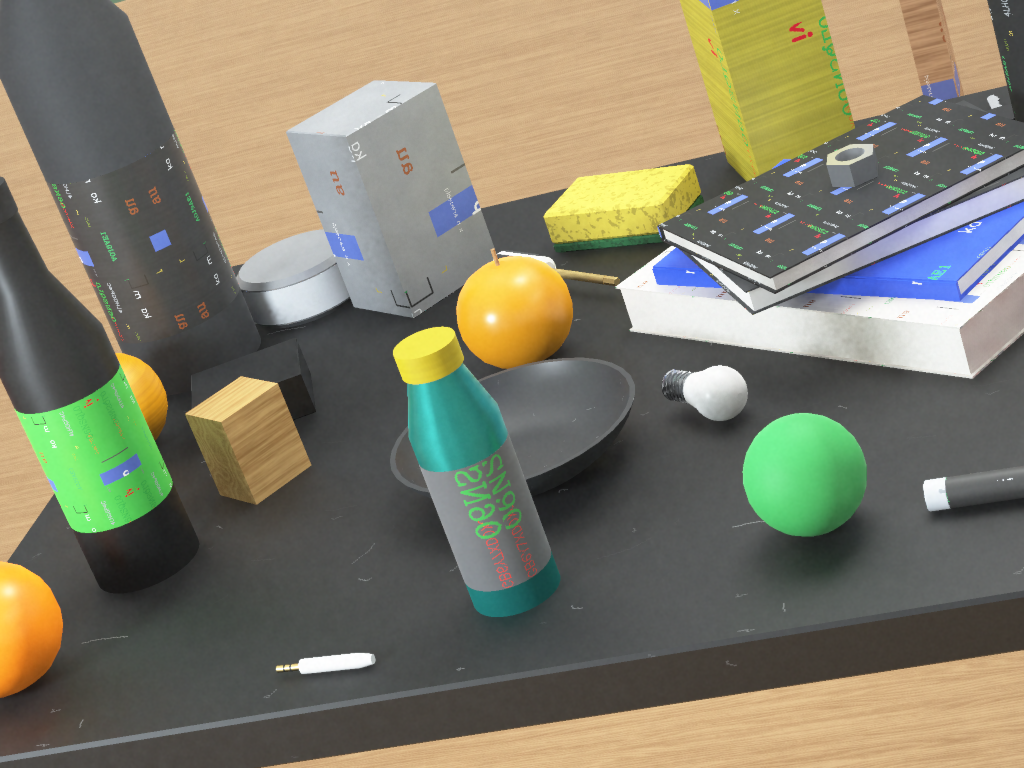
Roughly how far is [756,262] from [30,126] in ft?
1.582

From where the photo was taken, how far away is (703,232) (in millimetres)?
1173

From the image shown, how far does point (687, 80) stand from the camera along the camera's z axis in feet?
12.508

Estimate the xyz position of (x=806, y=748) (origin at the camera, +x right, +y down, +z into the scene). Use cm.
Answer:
(27.7, 34.3, 200.1)

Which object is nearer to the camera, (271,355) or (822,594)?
(822,594)

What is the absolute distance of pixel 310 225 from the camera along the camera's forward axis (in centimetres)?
376.9

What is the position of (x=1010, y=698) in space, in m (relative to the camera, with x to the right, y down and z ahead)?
(0.461, 0.291, 1.970)

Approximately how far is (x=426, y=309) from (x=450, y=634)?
40.1 cm

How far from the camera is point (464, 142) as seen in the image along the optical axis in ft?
12.808

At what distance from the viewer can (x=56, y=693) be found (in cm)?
108.3

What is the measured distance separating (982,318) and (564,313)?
0.850 ft

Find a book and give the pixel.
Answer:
(841, 222)

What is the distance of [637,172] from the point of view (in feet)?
4.572

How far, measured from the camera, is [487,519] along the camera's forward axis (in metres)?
0.986

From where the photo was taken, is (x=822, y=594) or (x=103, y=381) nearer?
(x=822, y=594)

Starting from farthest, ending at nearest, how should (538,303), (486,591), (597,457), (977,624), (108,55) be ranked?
(108,55), (538,303), (597,457), (486,591), (977,624)

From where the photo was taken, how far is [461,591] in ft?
3.425

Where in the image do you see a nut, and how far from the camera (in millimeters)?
[852, 165], 1156 millimeters

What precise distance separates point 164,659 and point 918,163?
19.00 inches
